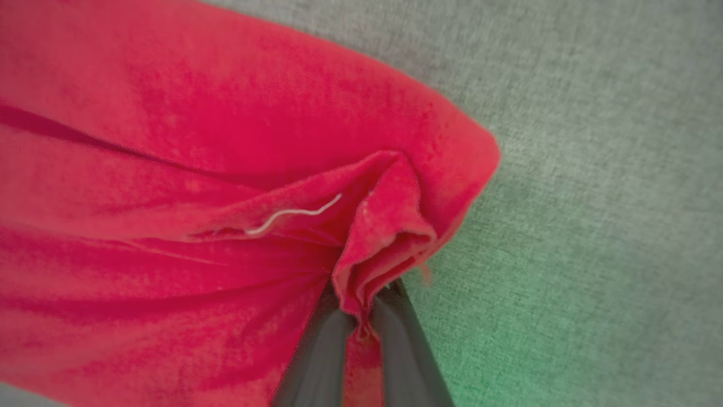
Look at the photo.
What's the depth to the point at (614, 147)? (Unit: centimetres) About 7.4 cm.
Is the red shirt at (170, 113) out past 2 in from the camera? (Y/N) Y.
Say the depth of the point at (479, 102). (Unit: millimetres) About 75 mm.
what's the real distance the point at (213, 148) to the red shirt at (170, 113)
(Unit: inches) About 0.7 in.
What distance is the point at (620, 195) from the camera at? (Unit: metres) About 0.076 m.
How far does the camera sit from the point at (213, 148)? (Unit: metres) About 0.084 m.
